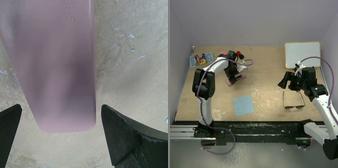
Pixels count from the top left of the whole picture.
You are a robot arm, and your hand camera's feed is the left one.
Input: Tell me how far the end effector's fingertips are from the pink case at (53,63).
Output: About 2.3 inches.
